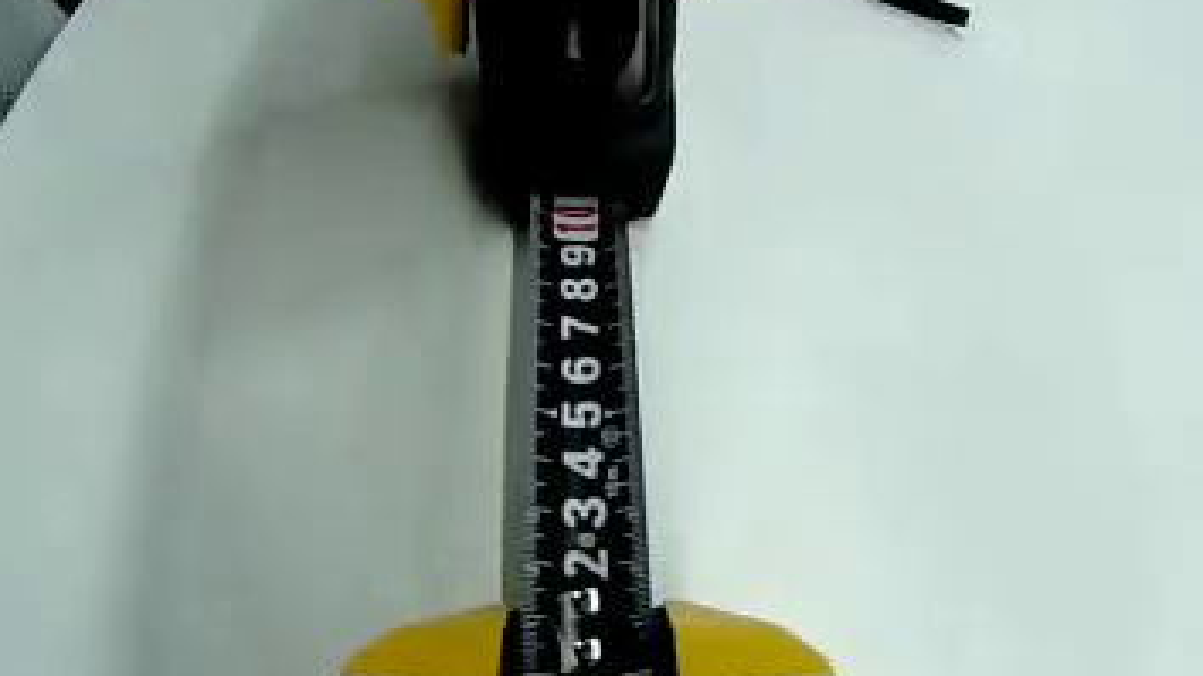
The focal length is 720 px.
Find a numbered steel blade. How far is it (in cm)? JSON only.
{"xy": [579, 568], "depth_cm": 12.1}
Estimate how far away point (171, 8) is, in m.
0.251
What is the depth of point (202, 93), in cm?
21.7
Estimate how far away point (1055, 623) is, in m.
0.121
